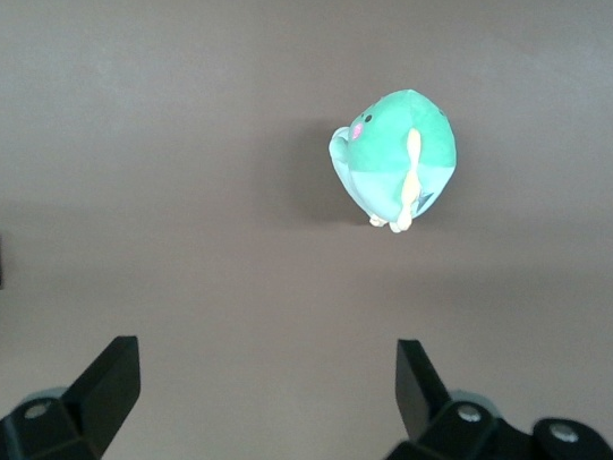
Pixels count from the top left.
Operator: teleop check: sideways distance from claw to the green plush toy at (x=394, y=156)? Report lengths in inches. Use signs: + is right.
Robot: 3.8
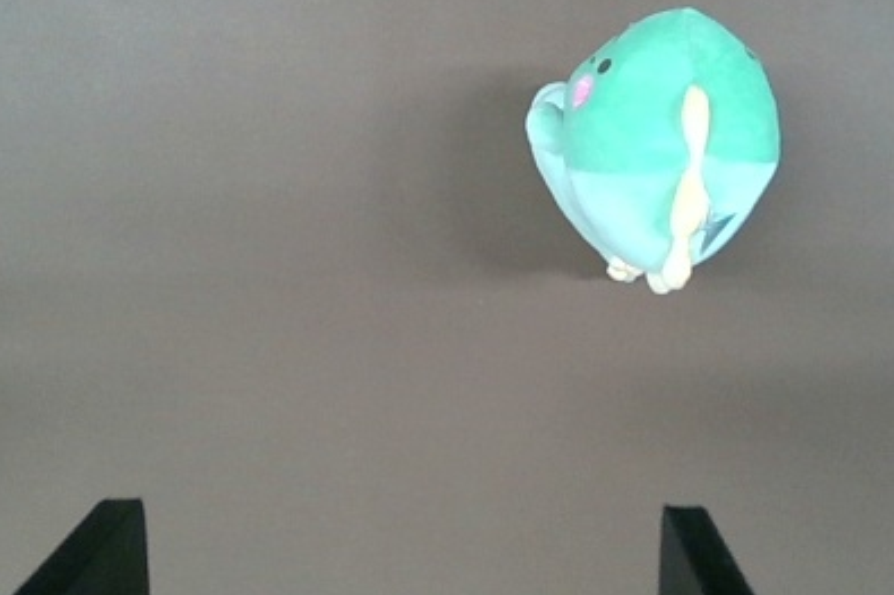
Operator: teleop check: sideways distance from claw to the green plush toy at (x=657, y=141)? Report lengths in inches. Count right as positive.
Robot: 3.8
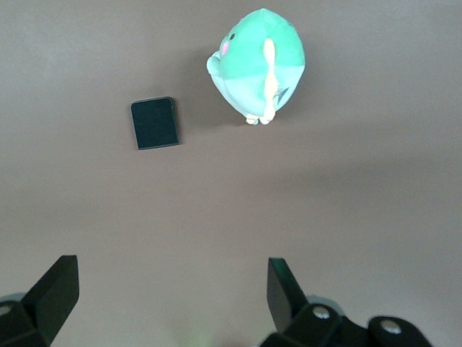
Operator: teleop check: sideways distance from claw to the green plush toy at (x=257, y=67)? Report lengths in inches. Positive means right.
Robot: 3.2
